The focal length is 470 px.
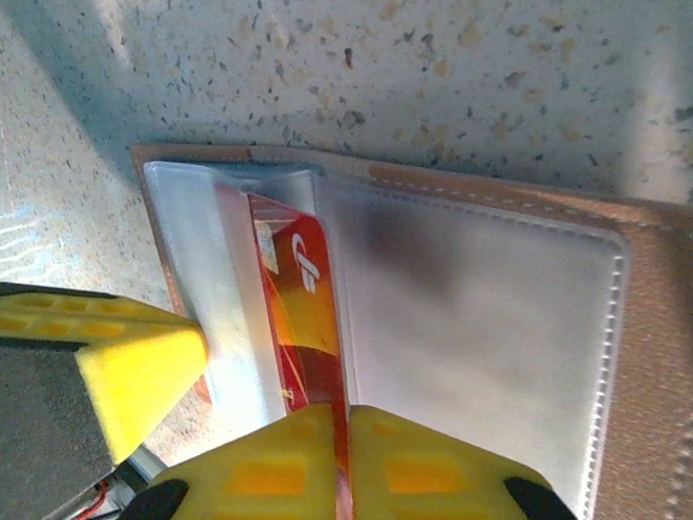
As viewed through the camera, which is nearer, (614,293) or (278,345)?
(614,293)

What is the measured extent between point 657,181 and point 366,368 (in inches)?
3.05

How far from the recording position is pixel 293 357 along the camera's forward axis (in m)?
0.11

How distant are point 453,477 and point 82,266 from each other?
0.24 meters

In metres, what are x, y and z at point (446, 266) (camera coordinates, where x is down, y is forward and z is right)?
(0.001, 0.094, 0.020)

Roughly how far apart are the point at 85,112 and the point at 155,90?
56 mm

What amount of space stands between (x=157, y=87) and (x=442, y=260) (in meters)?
0.10

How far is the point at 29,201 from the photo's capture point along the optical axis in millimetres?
269

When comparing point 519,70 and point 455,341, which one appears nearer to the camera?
point 519,70

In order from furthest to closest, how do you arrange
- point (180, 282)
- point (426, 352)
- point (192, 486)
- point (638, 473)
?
point (180, 282)
point (426, 352)
point (638, 473)
point (192, 486)

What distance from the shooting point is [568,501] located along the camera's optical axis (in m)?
0.10

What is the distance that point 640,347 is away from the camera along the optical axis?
0.08 meters

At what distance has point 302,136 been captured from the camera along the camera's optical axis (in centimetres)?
10.8

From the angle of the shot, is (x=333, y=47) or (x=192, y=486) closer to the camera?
(x=192, y=486)

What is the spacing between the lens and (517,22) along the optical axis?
2.76 inches

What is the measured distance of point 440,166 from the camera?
8.8 cm

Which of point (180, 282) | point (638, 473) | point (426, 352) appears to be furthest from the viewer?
point (180, 282)

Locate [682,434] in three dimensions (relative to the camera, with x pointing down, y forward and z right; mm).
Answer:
(29, 78, 55)

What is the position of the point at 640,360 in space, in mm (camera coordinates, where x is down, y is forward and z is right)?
(16, 77, 48)

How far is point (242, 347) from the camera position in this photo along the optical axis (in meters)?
0.14

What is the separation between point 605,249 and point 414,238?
0.04 m

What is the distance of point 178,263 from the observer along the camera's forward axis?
14.8cm

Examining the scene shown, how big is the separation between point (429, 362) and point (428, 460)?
0.04 m
